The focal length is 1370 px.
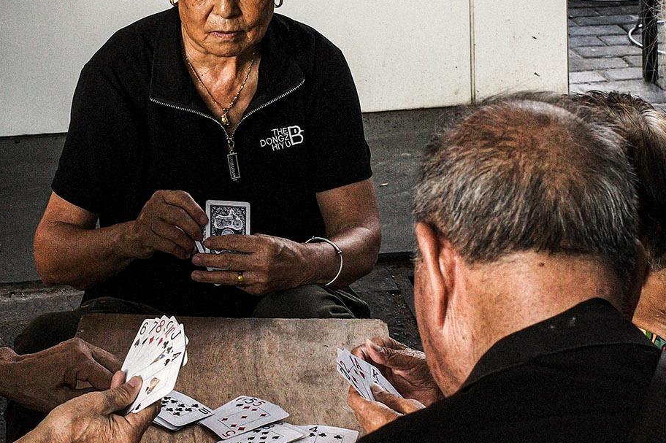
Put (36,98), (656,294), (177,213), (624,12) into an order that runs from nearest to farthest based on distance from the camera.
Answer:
(656,294), (177,213), (36,98), (624,12)

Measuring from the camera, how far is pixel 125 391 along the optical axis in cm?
232

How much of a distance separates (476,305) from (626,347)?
0.63 ft

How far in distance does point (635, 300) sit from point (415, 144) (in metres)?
4.71

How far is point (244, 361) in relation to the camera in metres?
2.64

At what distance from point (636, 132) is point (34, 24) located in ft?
15.7

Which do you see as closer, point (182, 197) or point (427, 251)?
point (427, 251)

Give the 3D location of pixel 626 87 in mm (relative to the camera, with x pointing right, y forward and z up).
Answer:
(1523, 7315, 699)

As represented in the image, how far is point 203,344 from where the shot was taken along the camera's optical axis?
271cm

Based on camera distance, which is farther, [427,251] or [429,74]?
[429,74]

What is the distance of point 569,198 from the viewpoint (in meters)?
1.58

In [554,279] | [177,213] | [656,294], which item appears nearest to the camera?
[554,279]

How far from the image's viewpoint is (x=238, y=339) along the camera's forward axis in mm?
2740

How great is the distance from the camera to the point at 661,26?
242cm

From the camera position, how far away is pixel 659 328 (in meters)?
2.26

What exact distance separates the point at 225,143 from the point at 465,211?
1751 mm

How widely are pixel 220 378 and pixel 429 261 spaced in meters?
0.97

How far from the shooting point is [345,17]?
6.75 m

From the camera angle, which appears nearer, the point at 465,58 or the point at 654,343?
the point at 654,343

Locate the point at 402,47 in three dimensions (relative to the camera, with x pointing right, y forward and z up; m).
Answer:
(0.34, 6.86, 0.86)

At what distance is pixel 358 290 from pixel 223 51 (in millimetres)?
1965

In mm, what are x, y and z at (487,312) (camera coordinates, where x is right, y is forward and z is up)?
(177, 1591, -105)

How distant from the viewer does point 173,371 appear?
2.31 m
